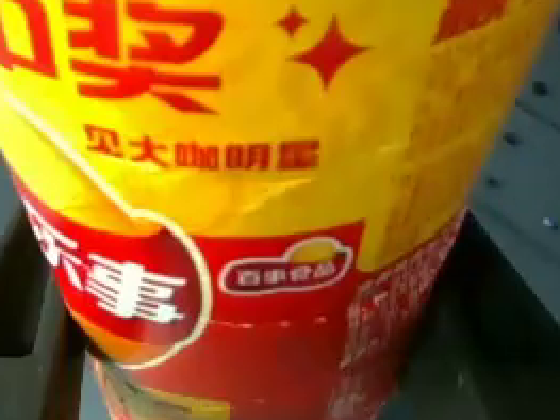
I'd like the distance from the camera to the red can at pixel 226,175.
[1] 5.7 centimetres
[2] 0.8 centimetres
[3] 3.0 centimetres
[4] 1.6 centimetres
[1]
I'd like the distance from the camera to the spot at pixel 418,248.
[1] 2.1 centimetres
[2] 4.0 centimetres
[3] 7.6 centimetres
[3]
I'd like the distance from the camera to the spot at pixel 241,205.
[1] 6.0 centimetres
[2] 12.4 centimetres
[1]
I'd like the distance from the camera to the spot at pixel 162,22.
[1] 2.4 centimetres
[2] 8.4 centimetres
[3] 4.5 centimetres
[3]
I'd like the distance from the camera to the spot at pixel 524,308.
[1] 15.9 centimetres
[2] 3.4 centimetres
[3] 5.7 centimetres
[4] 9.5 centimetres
[4]
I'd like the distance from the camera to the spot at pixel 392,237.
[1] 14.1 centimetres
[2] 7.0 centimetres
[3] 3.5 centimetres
[2]
